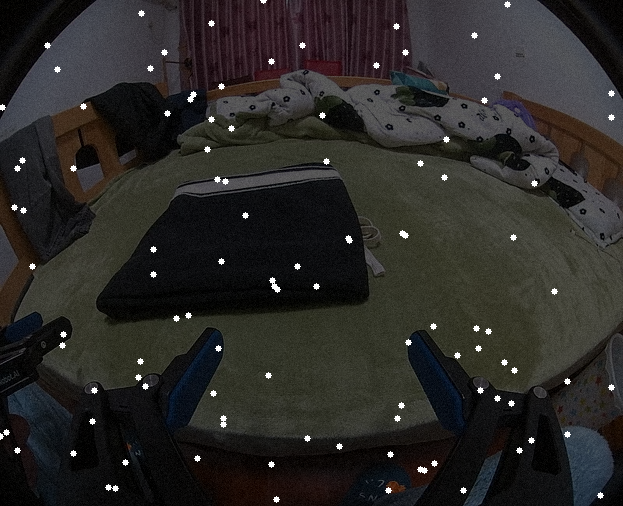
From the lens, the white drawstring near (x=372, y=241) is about 31 centimeters away.
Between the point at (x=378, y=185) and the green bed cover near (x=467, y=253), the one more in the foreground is the green bed cover near (x=467, y=253).
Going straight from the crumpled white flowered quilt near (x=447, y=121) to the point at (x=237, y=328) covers 84 centimeters.
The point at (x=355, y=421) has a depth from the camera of 16 centimeters.
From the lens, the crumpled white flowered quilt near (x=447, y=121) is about 60 centimeters away.
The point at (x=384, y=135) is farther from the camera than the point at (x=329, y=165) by 29 centimeters.
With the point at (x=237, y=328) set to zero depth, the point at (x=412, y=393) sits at -5 centimeters.
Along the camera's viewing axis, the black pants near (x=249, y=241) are 27 centimeters out.
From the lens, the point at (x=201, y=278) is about 22 centimeters away.
